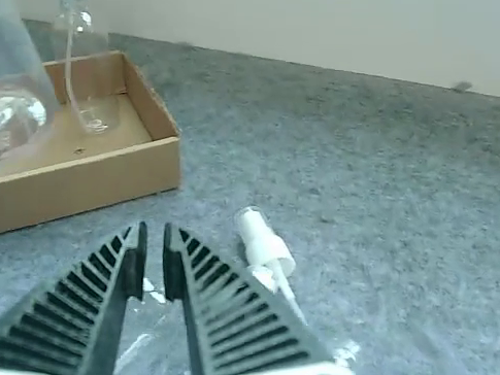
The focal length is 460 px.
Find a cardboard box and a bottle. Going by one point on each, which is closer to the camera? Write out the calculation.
Cardboard box: pixel (81, 172), depth: about 28.2 cm
Bottle: pixel (79, 38), depth: about 33.3 cm
Depths: 28.2 < 33.3
Answer: cardboard box
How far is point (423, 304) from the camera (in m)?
0.238
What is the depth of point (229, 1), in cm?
46.2
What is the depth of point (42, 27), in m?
0.569
